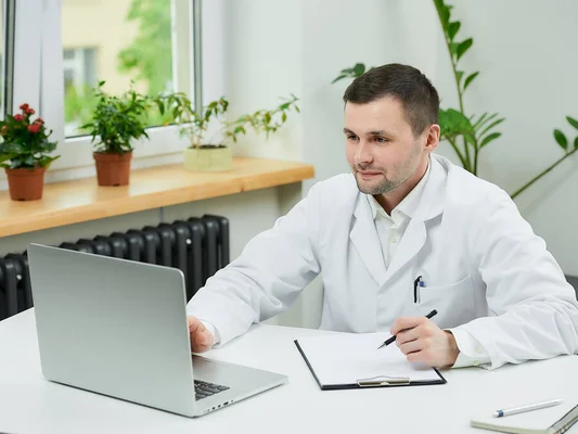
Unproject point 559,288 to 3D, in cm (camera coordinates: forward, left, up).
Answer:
(182, -52, -14)

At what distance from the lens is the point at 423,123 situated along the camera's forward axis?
2.04 metres

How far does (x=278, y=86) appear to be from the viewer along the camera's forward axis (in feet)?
10.7

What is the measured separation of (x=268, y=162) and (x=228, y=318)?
1454 mm

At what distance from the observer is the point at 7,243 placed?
255cm

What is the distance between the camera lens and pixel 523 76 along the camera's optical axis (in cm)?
343

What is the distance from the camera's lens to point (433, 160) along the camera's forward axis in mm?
2130

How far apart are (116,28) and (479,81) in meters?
1.37

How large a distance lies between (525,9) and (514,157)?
53 centimetres

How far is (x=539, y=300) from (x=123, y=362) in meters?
0.80

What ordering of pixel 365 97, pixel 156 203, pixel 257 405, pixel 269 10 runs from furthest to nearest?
1. pixel 269 10
2. pixel 156 203
3. pixel 365 97
4. pixel 257 405

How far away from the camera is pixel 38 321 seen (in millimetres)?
1630

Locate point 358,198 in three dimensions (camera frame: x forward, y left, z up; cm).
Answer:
(215, -16, 4)

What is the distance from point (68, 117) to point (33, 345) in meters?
1.28

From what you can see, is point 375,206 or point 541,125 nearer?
point 375,206

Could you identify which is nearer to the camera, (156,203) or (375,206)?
(375,206)

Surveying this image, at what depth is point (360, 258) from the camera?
2082 mm

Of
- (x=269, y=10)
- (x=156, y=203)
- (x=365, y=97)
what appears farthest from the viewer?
(x=269, y=10)

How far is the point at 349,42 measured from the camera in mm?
3324

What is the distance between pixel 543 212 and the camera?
11.4 ft

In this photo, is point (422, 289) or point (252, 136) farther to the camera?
point (252, 136)

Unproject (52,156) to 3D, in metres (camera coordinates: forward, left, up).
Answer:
(2.87, 0.71, 0.18)

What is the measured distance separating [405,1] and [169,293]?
7.81 feet
